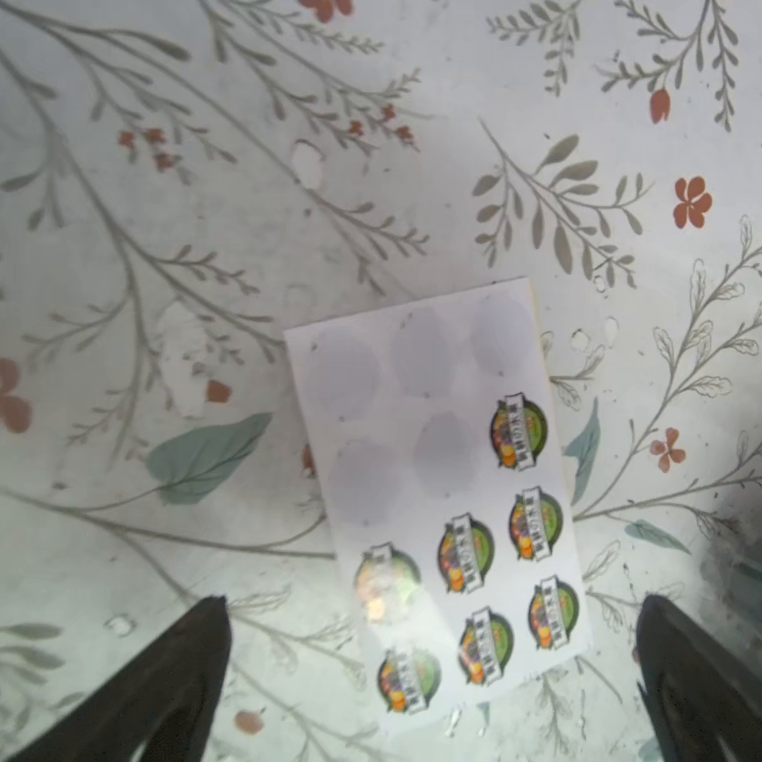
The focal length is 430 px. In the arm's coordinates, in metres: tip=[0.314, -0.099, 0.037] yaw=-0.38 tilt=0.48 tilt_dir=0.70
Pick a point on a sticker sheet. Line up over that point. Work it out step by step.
Sticker sheet: pixel (430, 461)
Where the gripper would land: (418, 553)
Offset right in the image ≈ 0.004 m
Offset up in the image ≈ 0.025 m
Image right, in the arm's axes = (cos(yaw), sin(yaw)) = (cos(-0.38), sin(-0.38)) = (0.929, -0.371)
Image up, in the arm's axes = (-sin(yaw), cos(yaw)) = (0.371, 0.929)
Move = offset right * image right + offset up * image up = 0.004 * (0.929, -0.371) + 0.025 * (0.371, 0.929) = (0.013, 0.022) m
Goal = tip + move = (0.314, -0.099) + (0.013, 0.022) = (0.327, -0.077) m
Distance to move = sqrt(0.013^2 + 0.022^2) = 0.026 m
Lined up before the move (within 0.02 m)? 0.026 >= 0.02, so no
